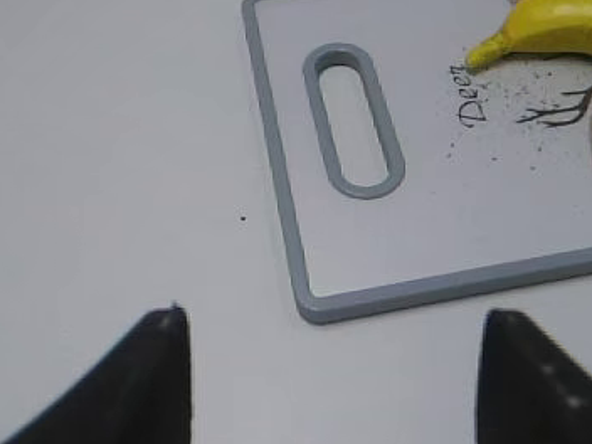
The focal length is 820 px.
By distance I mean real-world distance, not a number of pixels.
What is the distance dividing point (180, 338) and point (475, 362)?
0.27 metres

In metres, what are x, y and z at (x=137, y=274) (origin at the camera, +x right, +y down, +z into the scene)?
(-0.076, 0.025, 0.403)

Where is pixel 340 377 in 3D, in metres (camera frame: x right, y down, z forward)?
(0.020, 0.067, 0.366)

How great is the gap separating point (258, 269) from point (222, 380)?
0.06 meters

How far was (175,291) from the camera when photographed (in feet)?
1.30

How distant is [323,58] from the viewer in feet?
1.54

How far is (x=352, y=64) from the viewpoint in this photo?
0.47 m

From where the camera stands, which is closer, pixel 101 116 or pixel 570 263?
pixel 570 263

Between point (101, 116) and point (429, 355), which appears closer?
point (429, 355)

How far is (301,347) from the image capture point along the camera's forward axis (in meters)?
0.38

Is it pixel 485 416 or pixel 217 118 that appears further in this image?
pixel 217 118

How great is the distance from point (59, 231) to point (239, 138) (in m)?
0.10

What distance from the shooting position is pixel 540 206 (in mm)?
400

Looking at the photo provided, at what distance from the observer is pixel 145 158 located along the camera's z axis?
442 millimetres

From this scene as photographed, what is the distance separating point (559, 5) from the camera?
43.7 centimetres

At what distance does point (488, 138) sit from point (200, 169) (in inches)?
5.97

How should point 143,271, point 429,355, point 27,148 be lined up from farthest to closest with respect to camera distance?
1. point 27,148
2. point 143,271
3. point 429,355

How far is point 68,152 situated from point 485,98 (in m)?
0.23

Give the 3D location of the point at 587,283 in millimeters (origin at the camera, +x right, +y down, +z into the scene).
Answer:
(135, 28, 383)

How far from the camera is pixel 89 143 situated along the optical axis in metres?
0.45

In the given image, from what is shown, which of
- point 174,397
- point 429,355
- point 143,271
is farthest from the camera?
point 143,271

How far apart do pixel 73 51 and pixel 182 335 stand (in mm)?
414

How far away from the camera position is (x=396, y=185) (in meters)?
0.41
